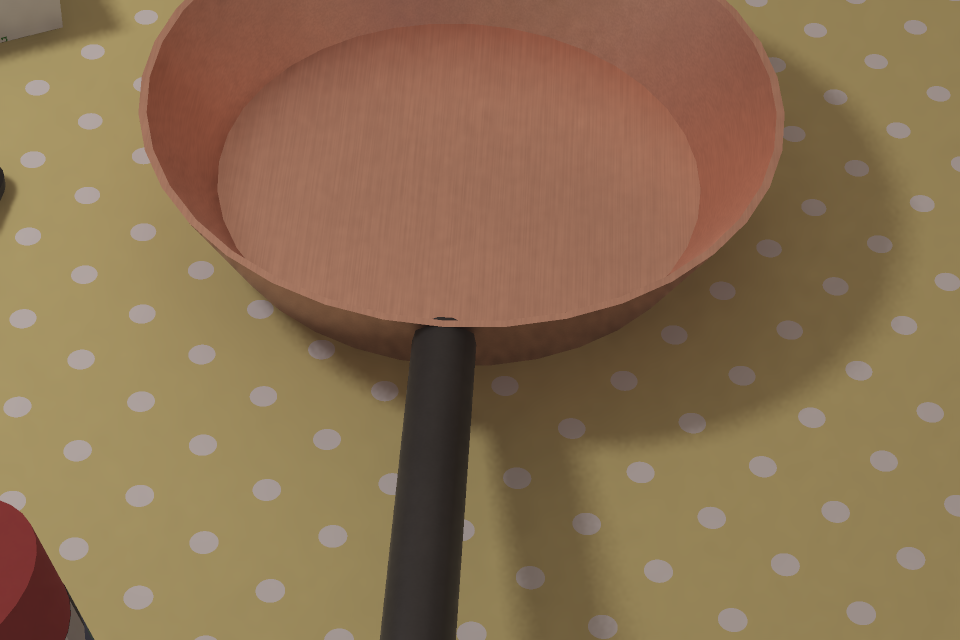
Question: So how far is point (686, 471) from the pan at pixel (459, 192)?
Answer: About 15.5cm

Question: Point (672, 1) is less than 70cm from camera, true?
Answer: No

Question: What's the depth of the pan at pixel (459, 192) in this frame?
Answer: About 88.5cm

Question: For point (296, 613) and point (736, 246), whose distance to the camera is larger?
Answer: Point (736, 246)

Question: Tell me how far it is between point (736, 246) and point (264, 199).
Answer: About 18.0cm

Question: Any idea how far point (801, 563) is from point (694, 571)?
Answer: About 3.6cm

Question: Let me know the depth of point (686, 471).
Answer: About 79.7cm

